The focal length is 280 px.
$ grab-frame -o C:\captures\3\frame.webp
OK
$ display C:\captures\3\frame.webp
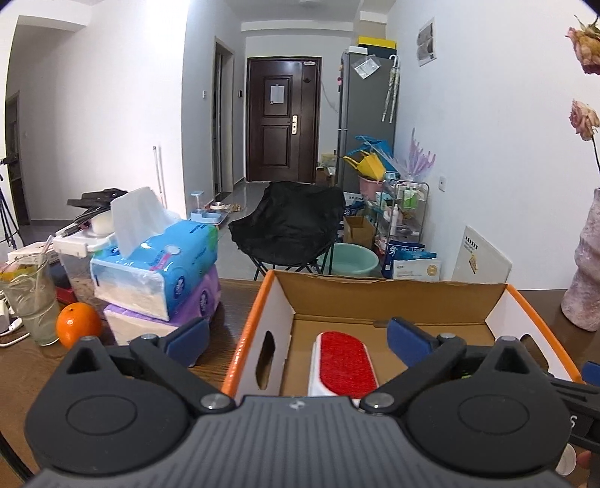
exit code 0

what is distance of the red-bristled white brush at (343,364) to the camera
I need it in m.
The red-bristled white brush at (343,364) sits about 0.22 m away.
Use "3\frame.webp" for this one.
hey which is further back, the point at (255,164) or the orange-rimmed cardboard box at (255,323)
The point at (255,164) lies farther out.
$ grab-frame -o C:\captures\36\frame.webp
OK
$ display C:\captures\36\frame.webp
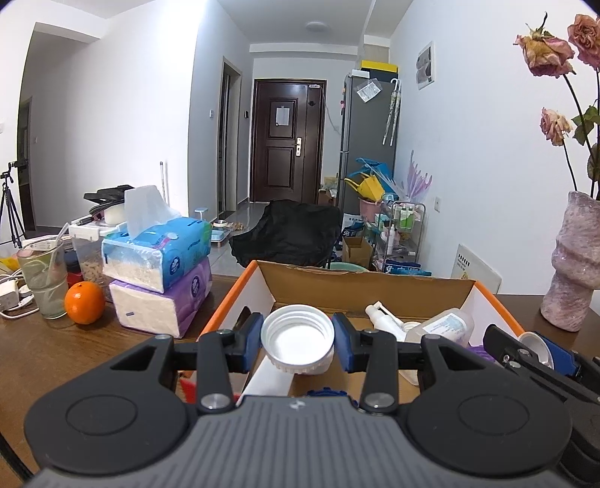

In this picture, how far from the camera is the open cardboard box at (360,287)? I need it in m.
Close to 0.38 m.
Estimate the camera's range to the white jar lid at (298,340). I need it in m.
It's about 0.14 m away.
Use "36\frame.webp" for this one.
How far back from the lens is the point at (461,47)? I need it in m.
The point at (461,47) sits about 1.09 m away.
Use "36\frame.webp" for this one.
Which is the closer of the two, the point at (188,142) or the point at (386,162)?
The point at (188,142), it seems.
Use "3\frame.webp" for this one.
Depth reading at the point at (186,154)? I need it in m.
About 2.38 m from the camera.
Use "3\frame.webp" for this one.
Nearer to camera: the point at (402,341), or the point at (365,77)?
The nearer one is the point at (402,341).
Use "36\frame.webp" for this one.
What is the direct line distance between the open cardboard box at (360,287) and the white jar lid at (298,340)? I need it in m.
approx 0.25 m
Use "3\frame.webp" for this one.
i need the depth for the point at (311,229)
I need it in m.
I'd say 1.51 m.
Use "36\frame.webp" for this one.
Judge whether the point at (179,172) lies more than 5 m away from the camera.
no
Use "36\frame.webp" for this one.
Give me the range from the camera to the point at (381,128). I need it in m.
About 2.59 m.
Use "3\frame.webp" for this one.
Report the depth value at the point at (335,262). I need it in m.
Depth: 1.86 m.
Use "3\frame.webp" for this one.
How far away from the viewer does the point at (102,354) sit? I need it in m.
Around 0.07 m.
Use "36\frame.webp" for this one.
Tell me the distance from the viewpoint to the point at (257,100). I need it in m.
Maybe 4.10 m.
